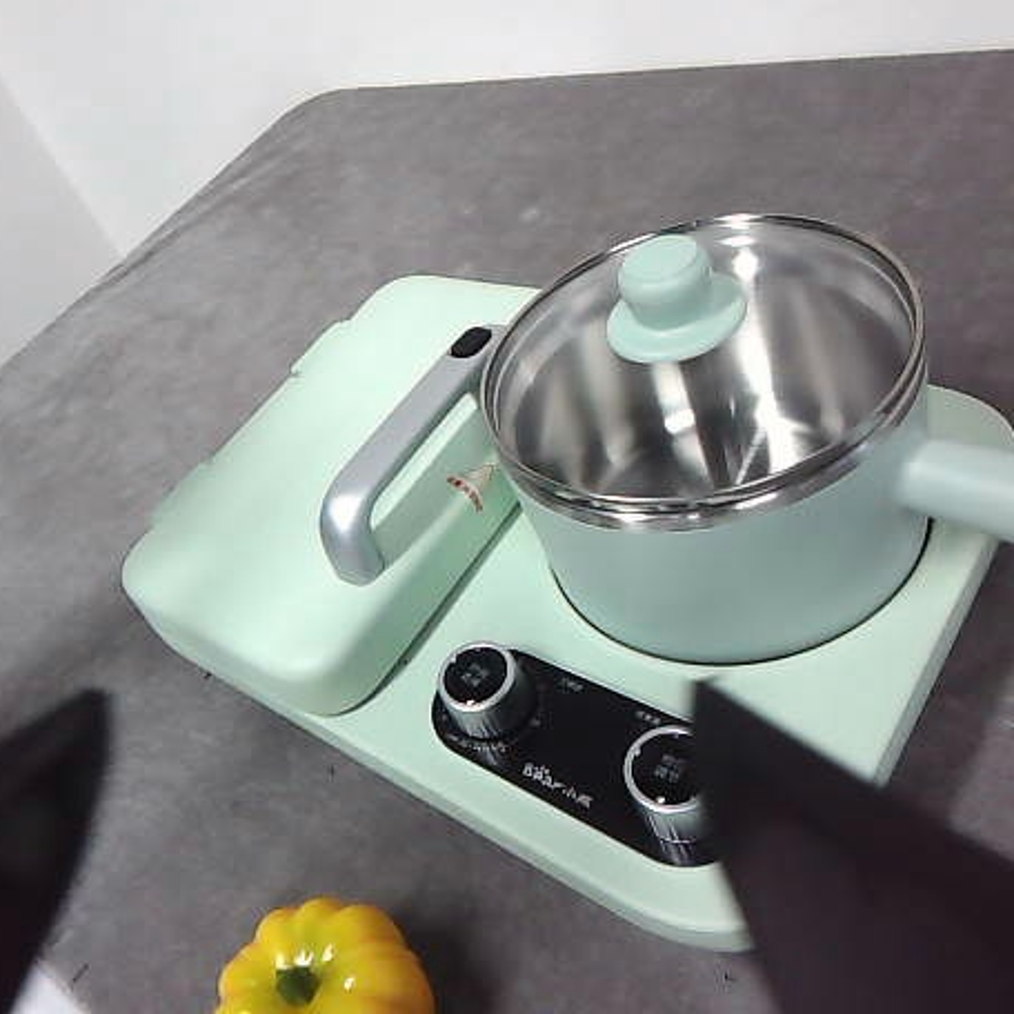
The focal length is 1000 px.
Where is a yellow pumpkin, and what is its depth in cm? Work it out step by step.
Location: (323, 957)
Opposite edges: (236, 955), (414, 955)
Span in pixels = 414 - 236 = 178 px
Physical span ≈ 6.9 cm
Distance = focal length · physical span / span in pixels = 1000 · 6.9 / 178 = 38.8 cm
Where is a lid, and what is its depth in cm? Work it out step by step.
Location: (714, 368)
Opposite edges: (495, 429), (919, 312)
Span in pixels = √((919 - 495)² + (429 - 312)²) = 440 px
Physical span ≈ 15.3 cm
Distance = focal length · physical span / span in pixels = 1000 · 15.3 / 440 = 34.8 cm
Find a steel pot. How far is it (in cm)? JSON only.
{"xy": [650, 352], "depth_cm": 36.5}
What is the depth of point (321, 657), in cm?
42.1
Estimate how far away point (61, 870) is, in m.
0.109
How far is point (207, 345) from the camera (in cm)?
81.8
